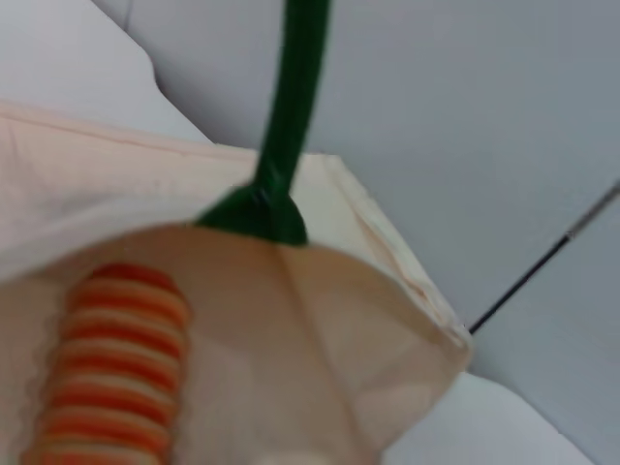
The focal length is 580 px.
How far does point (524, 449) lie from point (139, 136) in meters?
0.329

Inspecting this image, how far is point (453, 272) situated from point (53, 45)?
0.359 meters

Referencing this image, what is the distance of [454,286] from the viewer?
417mm

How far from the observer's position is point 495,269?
390 mm

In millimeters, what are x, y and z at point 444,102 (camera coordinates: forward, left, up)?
(370, -80, 83)

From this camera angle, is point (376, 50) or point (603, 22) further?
point (376, 50)

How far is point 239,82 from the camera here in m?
0.488

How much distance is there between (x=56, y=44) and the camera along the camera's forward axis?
1.558 feet

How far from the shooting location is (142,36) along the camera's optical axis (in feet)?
1.757

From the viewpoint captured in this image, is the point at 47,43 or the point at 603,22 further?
the point at 47,43

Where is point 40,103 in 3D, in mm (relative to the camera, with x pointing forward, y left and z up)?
(421, 196, 93)

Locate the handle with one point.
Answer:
(292, 97)

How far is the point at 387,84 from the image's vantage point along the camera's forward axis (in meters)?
0.395

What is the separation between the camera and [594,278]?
0.345 metres

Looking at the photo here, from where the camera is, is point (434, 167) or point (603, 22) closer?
point (603, 22)

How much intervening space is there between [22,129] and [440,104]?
26.9cm

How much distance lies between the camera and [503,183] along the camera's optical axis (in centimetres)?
36.2

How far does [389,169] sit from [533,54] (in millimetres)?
127
